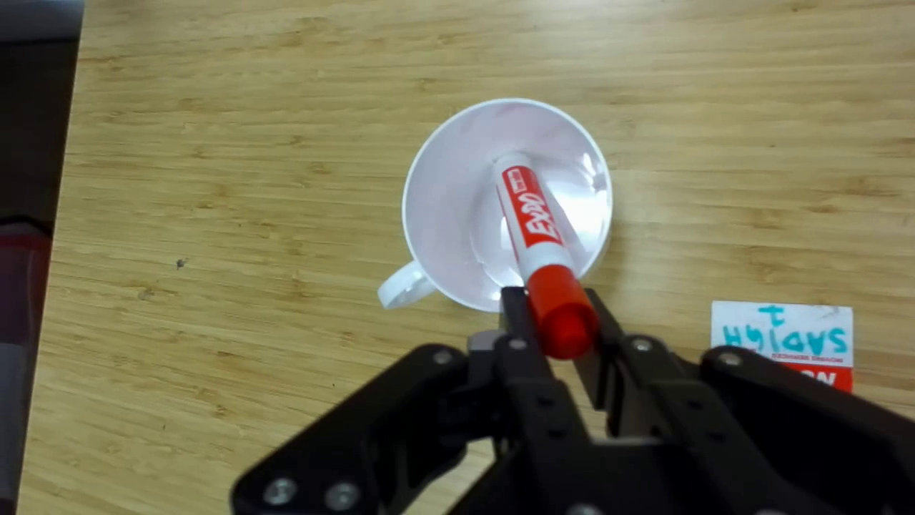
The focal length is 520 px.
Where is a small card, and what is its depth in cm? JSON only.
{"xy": [783, 333], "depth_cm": 22.4}
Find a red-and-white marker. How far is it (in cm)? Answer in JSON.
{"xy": [532, 217], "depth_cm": 18.6}
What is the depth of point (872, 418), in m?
0.10
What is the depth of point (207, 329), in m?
0.33
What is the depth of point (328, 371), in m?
0.30
